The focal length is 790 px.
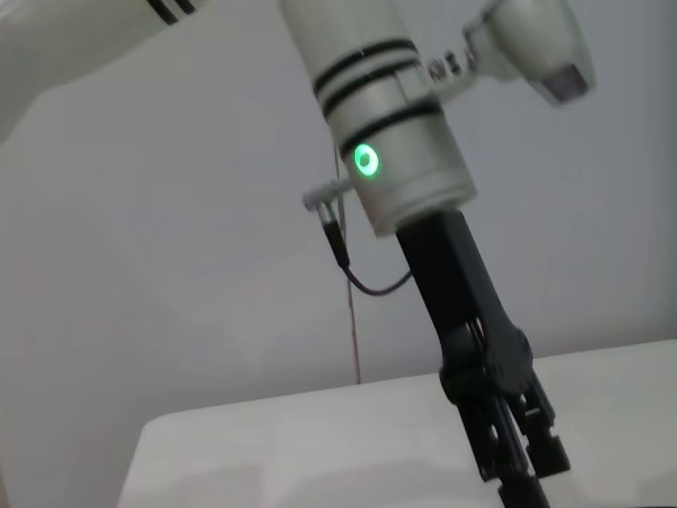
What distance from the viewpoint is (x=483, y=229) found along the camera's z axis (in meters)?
0.779

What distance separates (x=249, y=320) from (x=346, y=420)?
151mm

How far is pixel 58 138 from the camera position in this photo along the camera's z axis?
73.6 centimetres

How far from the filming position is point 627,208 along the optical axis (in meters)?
0.780

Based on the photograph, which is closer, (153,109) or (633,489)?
(633,489)

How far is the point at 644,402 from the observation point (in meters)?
0.688

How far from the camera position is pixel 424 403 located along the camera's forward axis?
0.731m

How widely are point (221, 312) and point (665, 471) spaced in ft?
1.398

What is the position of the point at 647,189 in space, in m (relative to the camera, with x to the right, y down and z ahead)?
(0.304, -0.064, 0.776)

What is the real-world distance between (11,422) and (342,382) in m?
0.333

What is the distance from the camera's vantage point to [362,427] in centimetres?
69.2

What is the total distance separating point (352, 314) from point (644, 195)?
12.28 inches

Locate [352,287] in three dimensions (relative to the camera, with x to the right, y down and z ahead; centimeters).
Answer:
(1.4, 3.3, 78.6)

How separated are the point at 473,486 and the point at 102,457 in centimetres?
42.2

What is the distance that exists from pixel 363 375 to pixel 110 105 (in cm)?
35.4

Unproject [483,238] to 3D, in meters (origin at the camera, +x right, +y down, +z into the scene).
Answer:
(0.144, -0.015, 0.781)

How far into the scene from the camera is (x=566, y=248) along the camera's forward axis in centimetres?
78.7

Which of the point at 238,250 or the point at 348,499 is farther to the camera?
the point at 238,250

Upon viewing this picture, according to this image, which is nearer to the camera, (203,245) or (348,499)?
(348,499)

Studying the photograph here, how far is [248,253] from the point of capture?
77.2 centimetres

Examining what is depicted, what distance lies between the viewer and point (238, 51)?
72.2 centimetres
